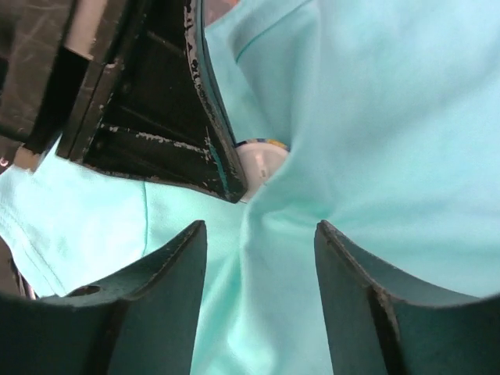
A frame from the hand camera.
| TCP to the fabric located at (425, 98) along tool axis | 98 millimeters |
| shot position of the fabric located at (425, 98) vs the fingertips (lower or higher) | higher |
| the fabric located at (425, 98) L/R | right |
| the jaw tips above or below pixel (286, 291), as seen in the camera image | above |
